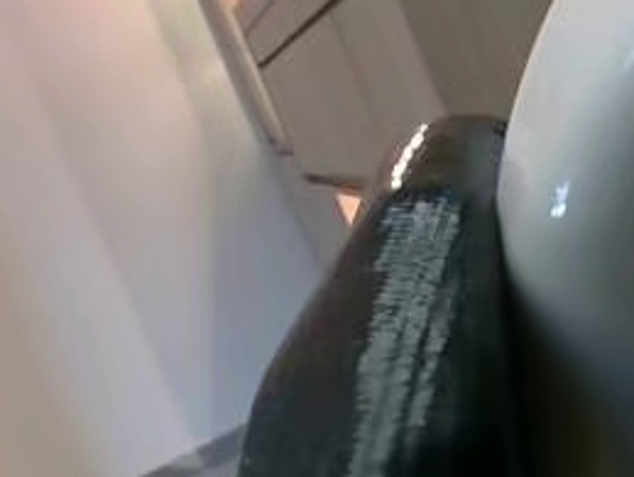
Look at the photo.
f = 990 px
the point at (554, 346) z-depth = 3 inches
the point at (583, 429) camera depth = 3 inches
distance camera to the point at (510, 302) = 3 inches
